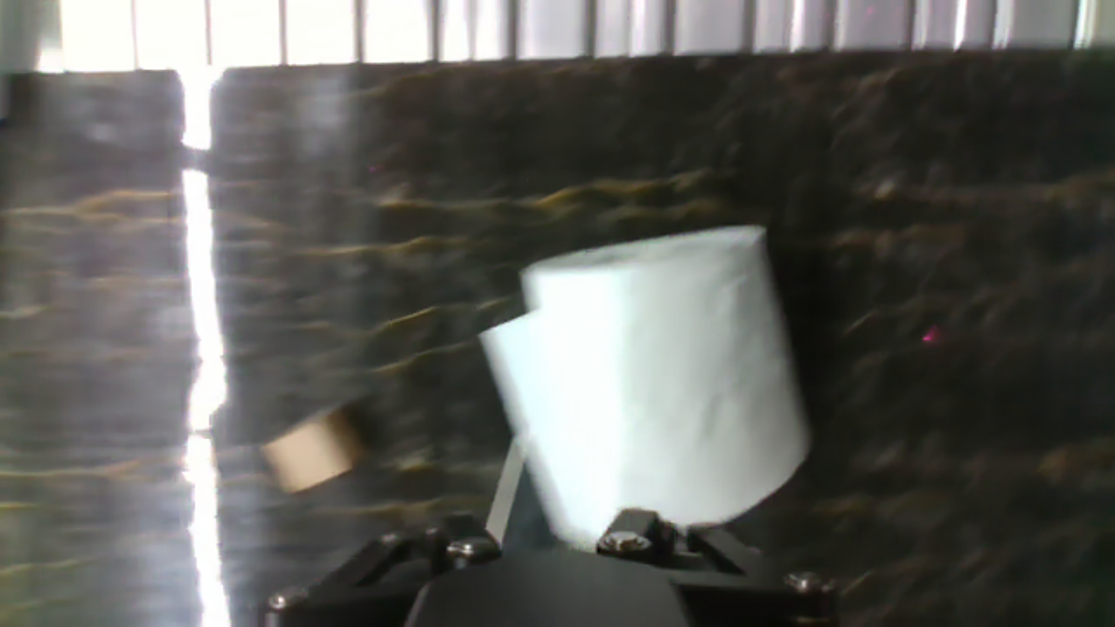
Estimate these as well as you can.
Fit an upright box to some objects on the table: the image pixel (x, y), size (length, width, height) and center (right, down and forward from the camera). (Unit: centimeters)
1. white paper towel roll: [655, 375]; [14.1, 13.2, 8.6]; [4.0, 2.9, 38.5] cm
2. small wooden block: [323, 446]; [5.3, 3.4, 3.1]; [-14.0, 7.8, 43.2] cm

